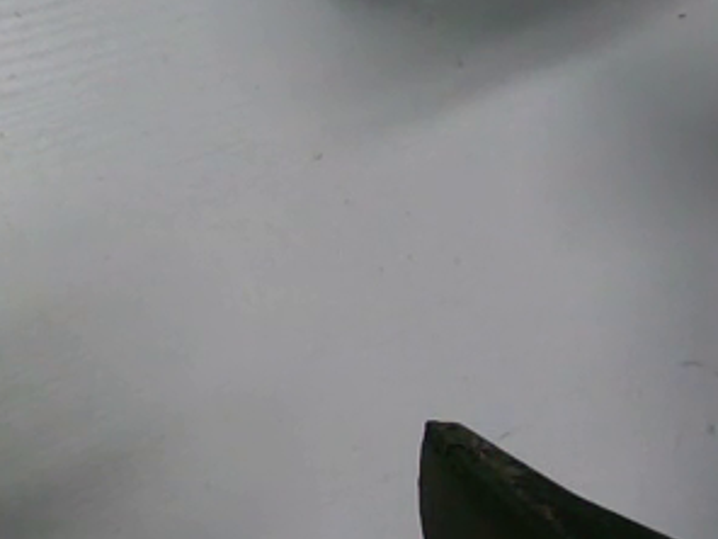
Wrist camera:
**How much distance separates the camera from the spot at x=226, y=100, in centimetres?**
About 35.3 centimetres

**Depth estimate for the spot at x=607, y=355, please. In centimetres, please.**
About 45.7 centimetres

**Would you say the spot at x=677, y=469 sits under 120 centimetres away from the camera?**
Yes

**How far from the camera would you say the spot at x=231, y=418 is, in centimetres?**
About 35.6 centimetres

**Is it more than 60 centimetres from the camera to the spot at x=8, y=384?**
No

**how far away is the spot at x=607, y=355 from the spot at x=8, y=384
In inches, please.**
About 10.7 inches

